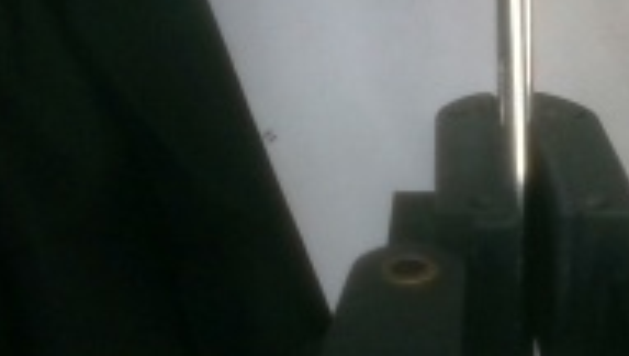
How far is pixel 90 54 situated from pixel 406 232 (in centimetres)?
22.2

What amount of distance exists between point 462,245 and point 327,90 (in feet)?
0.302

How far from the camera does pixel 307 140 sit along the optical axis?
16.3 centimetres

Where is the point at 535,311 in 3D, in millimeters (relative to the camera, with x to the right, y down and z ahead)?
(26, 16, 83)

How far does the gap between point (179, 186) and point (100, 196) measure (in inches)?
0.99

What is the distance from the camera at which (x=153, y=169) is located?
25.7 cm

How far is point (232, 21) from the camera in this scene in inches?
6.86

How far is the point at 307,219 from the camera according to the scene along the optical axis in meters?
0.159

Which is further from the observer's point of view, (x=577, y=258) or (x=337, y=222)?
(x=337, y=222)

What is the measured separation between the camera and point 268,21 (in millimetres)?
171

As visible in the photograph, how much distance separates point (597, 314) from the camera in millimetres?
74

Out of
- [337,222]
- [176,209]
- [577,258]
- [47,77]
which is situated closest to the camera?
[577,258]

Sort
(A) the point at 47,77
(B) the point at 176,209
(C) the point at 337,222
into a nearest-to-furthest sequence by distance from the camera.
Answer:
1. (C) the point at 337,222
2. (B) the point at 176,209
3. (A) the point at 47,77

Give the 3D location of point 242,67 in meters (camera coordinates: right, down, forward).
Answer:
(-0.016, -0.026, 0.171)

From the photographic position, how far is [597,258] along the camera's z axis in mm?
72

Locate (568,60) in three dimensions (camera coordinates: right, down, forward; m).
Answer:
(0.055, -0.025, 0.148)

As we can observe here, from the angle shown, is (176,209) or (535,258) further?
(176,209)

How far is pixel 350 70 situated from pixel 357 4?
0.016 meters

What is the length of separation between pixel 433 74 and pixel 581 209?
0.089 m

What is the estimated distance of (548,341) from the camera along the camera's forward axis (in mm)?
79

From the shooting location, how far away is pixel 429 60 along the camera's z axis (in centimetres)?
15.8

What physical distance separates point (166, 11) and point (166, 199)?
73 mm
